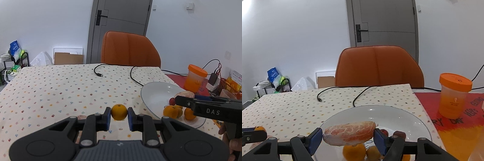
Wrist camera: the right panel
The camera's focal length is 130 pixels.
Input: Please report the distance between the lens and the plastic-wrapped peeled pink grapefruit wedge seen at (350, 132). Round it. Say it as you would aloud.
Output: five inches
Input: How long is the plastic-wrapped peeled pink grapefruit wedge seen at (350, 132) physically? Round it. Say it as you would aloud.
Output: two inches
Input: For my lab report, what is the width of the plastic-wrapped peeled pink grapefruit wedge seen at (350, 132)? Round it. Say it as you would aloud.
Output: one inch
